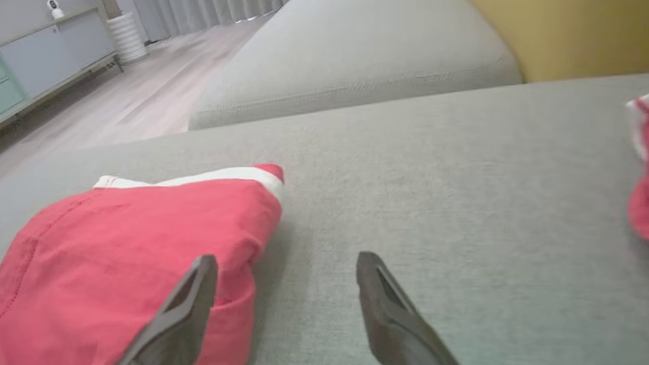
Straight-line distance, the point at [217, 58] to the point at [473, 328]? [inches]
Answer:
approx. 104.9 in
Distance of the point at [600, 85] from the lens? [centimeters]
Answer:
approx. 33.9 cm
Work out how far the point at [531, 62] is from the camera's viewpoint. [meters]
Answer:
approx. 0.561 m
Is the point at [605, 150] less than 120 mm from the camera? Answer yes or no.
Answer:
no
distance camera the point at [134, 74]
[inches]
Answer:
approx. 106.1 in
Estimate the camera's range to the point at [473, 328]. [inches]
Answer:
approx. 6.0 in
